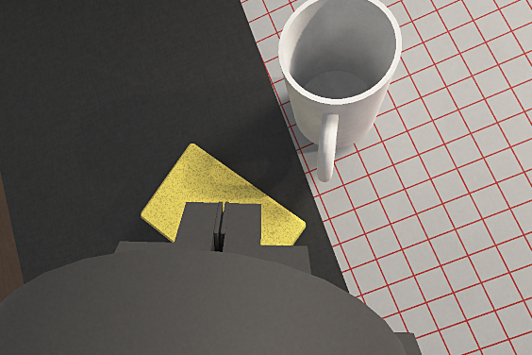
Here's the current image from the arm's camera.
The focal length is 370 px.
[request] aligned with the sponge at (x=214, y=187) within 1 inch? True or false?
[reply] false
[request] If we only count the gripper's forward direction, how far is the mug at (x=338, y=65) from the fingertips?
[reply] About 21.5 centimetres.
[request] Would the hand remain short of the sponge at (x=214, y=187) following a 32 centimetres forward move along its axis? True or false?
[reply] false
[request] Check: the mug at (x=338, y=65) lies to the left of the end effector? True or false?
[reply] false
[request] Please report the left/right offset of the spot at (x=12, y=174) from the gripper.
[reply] That's 22.8 centimetres left.
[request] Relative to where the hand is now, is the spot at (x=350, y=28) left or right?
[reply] For the spot at (x=350, y=28), it's right.
